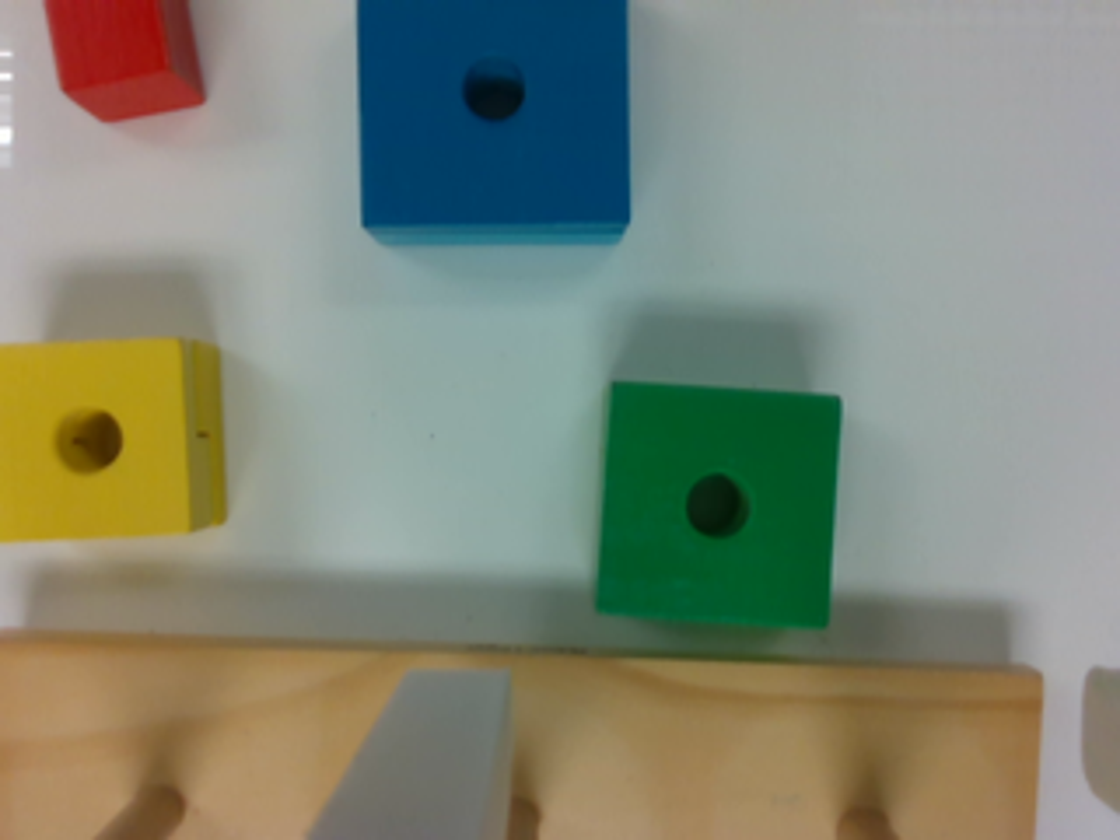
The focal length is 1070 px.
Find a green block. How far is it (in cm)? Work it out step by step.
Pixel: (722, 477)
Edge pixels: (712, 622), (726, 388)
Span in the image = √((726 - 712)² + (622 - 388)²) = 234 px
True span ≈ 6.0 cm
Distance from the camera = focal length × true span / span in the image = 1070 × 6.0 / 234 = 27.4 cm
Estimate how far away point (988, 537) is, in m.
0.304
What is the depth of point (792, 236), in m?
0.303
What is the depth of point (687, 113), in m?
0.303
